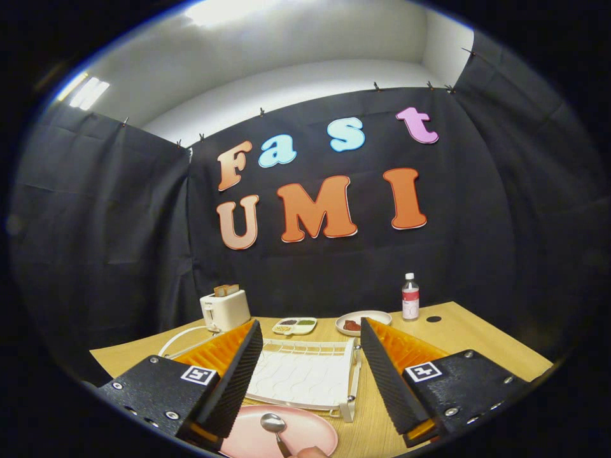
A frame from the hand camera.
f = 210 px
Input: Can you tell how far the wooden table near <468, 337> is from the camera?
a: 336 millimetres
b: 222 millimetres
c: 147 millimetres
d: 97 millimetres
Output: a
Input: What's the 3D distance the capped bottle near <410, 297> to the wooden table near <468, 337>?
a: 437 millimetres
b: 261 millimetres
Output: b
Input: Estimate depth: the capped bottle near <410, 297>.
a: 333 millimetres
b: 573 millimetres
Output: b
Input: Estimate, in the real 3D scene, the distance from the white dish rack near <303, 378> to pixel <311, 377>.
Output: 18 millimetres.
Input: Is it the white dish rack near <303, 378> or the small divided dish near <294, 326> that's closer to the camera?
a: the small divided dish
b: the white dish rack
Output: b
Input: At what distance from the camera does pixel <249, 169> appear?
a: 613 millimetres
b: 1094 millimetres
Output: b
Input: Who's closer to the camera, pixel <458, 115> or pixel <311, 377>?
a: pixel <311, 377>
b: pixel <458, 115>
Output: a
